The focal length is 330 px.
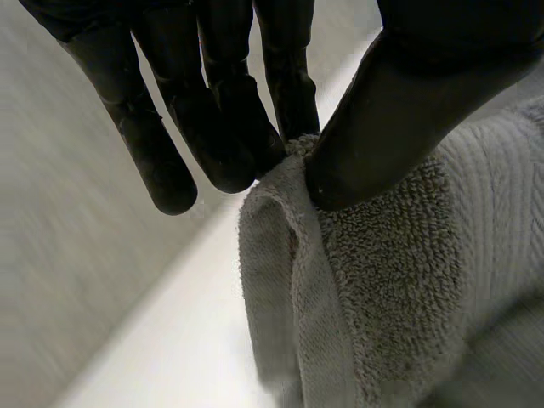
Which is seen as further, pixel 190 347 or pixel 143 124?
pixel 190 347

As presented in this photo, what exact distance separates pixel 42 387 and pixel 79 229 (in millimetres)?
238

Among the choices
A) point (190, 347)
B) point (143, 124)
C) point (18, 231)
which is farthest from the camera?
point (18, 231)

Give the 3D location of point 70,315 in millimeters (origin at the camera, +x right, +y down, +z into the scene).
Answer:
(-314, 169, 513)

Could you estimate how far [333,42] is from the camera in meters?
0.818

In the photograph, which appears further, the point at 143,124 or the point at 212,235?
the point at 212,235

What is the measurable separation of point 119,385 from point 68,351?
16.1 cm

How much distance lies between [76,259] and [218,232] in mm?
224

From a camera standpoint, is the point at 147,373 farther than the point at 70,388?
No

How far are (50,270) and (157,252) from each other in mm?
160

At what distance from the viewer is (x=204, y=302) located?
0.418 meters

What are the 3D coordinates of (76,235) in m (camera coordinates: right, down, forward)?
(-0.308, 0.046, 0.519)

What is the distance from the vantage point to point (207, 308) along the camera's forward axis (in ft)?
1.318

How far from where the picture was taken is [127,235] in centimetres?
55.9

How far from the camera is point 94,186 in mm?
534

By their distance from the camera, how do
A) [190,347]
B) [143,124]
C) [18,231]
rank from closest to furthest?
1. [143,124]
2. [190,347]
3. [18,231]

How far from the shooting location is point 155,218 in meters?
0.584

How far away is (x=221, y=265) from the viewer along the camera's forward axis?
46.2 centimetres

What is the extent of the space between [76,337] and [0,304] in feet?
0.372

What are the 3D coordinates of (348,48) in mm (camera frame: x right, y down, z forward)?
(192, -402, 845)

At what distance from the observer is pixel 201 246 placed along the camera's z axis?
0.561 m

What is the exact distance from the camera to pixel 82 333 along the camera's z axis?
52.1 centimetres

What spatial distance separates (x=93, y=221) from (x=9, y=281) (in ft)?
0.445
